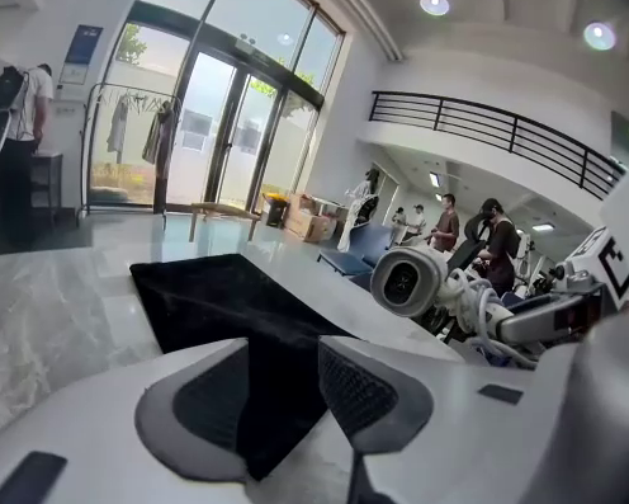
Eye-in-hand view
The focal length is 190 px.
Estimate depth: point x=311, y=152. 3.44m
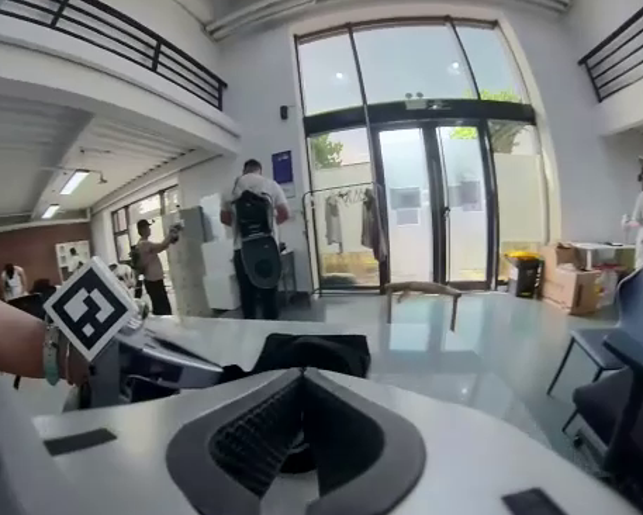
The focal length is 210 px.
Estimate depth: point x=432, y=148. 2.53m
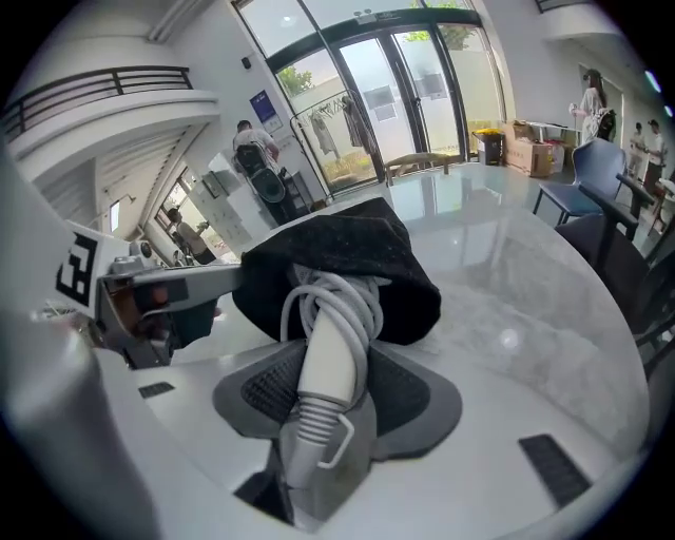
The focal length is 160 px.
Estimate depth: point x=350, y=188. 2.65m
